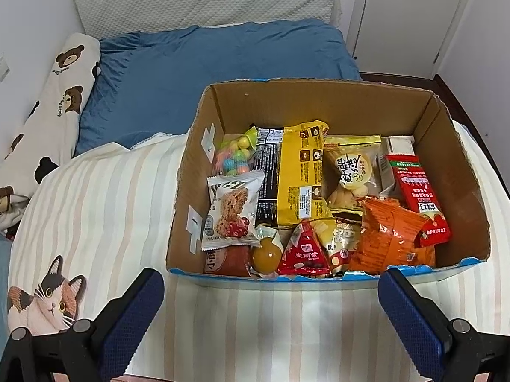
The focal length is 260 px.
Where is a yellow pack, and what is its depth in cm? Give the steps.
Location: (302, 168)
Edge pixels: (278, 173), (322, 173)
Size in the image = 322 - 278 = 44 px
Actual size ~ 5.2 cm
Depth = focal length * actual size / size in the image = 260 * 5.2 / 44 = 30.7 cm
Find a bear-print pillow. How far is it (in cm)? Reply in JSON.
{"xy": [50, 126], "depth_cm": 72.6}
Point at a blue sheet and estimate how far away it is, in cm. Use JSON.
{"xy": [200, 70], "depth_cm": 97.8}
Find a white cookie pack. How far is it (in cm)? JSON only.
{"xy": [230, 211], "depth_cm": 26.8}
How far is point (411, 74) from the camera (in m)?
1.76
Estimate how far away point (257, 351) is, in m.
0.25
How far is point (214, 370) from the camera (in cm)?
25.0
